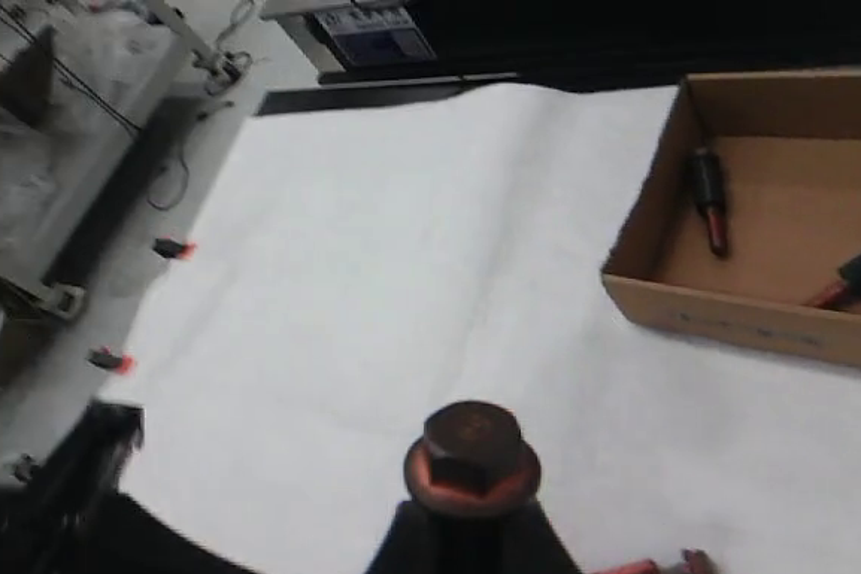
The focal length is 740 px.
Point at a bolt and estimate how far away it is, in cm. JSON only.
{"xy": [472, 439], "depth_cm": 9.6}
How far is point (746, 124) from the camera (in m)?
0.454
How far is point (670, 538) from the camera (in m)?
0.372
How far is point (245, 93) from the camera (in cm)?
220.1
